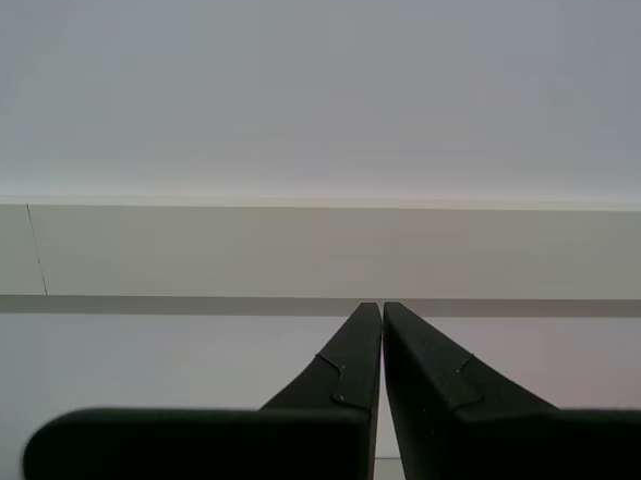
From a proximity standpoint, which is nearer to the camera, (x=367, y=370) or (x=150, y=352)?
(x=367, y=370)

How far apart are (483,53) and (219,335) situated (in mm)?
506

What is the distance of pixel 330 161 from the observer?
523 millimetres

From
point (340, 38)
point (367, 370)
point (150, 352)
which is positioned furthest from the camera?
point (150, 352)

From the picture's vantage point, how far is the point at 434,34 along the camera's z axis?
474mm

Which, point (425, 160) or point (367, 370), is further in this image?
point (425, 160)

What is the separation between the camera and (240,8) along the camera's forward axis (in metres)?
0.473

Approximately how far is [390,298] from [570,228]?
24.0 cm

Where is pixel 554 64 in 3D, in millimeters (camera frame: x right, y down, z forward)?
(270, -203, 478)

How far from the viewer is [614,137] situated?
0.501 m

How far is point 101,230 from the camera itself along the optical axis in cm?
53.9

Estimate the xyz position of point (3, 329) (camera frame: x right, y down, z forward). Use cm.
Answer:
(-46.0, 13.0, 63.2)

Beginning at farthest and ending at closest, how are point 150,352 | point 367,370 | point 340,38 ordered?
1. point 150,352
2. point 340,38
3. point 367,370

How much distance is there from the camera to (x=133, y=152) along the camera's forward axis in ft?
1.730

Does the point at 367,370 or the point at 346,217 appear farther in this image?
the point at 346,217

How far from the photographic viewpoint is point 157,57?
0.493 metres

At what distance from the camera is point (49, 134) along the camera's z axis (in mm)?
524

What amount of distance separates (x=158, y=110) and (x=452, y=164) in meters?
0.359

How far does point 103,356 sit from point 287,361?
0.898 feet

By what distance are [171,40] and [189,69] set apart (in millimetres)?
34

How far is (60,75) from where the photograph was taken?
0.503 metres

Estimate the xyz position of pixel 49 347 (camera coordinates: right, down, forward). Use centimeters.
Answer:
(-40.0, 16.0, 63.8)

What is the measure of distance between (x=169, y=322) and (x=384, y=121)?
409mm
